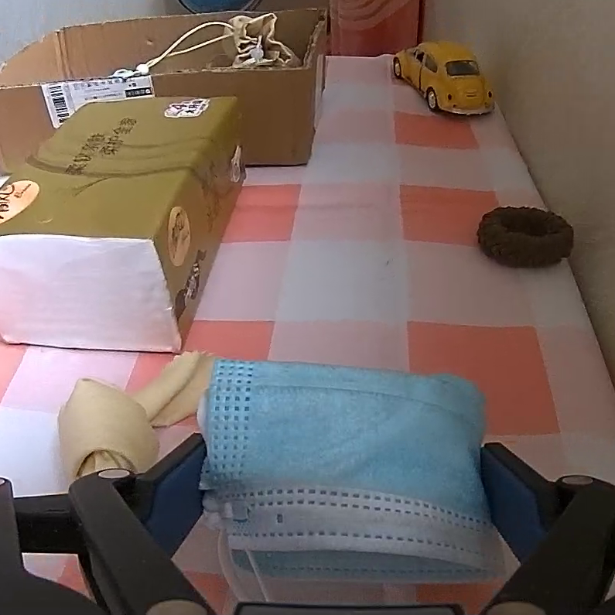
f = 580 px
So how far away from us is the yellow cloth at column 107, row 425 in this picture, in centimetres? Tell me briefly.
Close to 16.7cm.
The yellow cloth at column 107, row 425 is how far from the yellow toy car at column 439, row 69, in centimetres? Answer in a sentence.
It comes to 34.6cm.
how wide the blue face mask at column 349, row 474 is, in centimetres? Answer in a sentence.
It measures about 6.0cm.
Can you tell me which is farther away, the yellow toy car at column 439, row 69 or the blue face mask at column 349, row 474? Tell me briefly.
Farther: the yellow toy car
